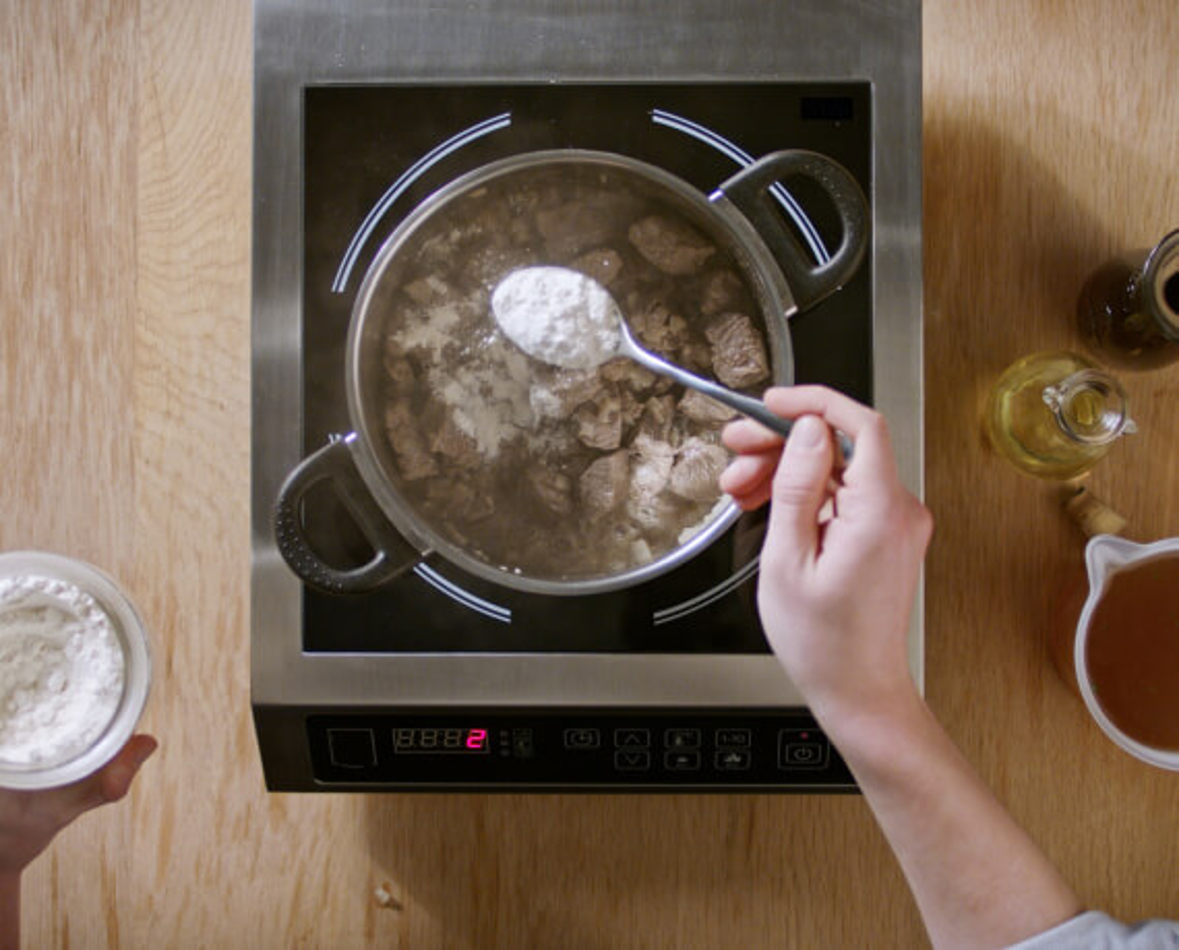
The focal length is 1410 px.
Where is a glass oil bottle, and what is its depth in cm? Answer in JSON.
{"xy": [1055, 414], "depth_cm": 68.9}
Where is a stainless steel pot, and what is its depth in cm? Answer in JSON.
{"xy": [710, 216], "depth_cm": 64.0}
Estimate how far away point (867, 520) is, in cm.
55.3
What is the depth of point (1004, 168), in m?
0.739
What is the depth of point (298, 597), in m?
0.653
